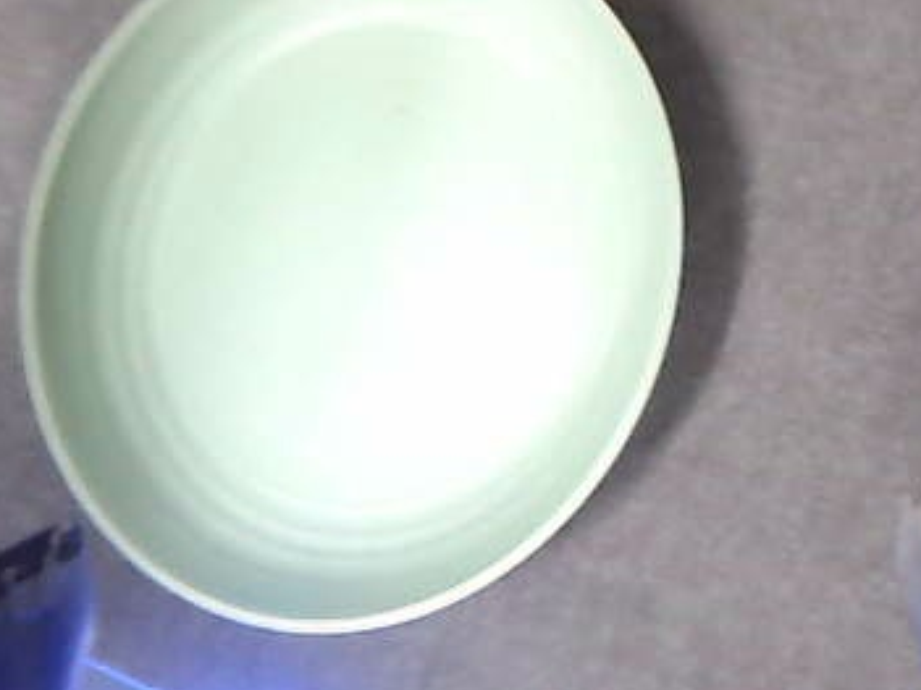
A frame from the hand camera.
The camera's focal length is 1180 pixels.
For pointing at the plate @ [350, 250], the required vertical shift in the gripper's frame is down.
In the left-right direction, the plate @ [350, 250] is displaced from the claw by 4 centimetres to the left.
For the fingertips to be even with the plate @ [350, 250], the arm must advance 20 centimetres.
